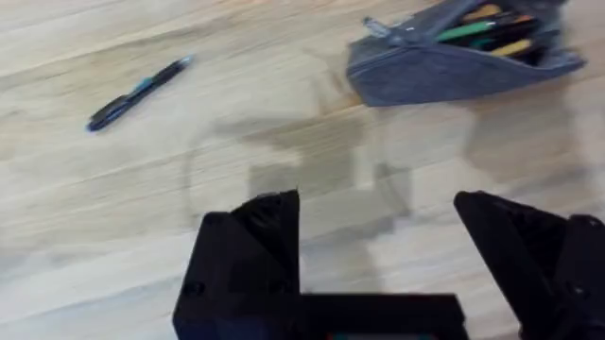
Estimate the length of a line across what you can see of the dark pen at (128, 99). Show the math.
True size: about 14.4 cm
Edge pixels: (86, 129), (192, 55)
Apparent size = sqrt((192 - 86)^2 + (129 - 55)^2) = 129 px
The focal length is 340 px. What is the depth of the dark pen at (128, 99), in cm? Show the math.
Distance from the camera = focal length * true size / apparent size = 340 * 14.4 / 129 = 38.0 cm
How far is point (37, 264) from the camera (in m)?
0.402
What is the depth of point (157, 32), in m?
0.391
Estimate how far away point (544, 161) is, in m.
0.418
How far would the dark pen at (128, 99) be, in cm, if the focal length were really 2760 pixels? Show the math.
Distance from the camera = focal length * true size / apparent size = 2760 * 14.4 / 129 = 308.1 cm
